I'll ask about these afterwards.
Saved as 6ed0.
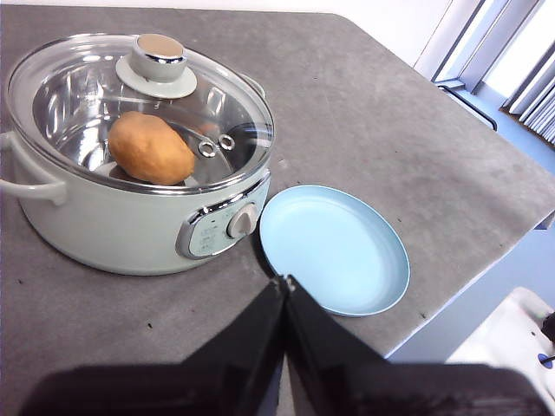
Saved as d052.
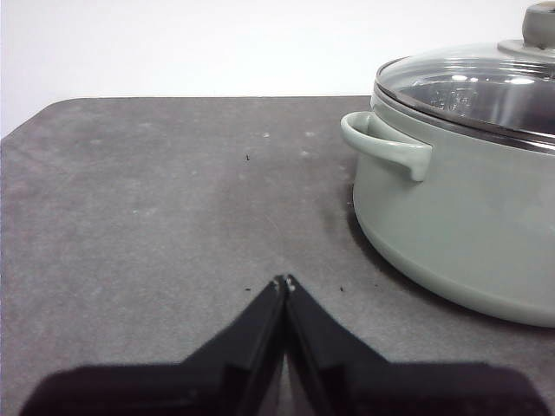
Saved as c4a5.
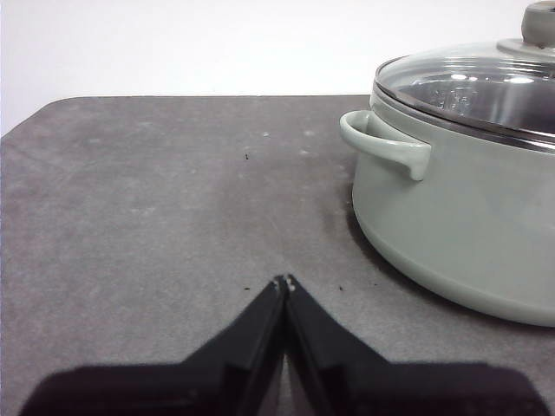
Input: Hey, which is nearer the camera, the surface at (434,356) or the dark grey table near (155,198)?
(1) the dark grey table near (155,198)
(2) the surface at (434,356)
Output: 2
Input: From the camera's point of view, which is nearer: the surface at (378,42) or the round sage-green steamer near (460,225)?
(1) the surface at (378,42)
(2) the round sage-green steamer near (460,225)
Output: 2
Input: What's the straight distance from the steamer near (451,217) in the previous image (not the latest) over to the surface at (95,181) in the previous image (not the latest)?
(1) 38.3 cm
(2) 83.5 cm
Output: 1
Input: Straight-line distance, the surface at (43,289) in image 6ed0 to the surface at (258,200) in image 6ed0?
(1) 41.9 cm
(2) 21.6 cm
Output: 2
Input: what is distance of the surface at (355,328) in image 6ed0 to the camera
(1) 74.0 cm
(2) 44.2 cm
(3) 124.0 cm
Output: 2
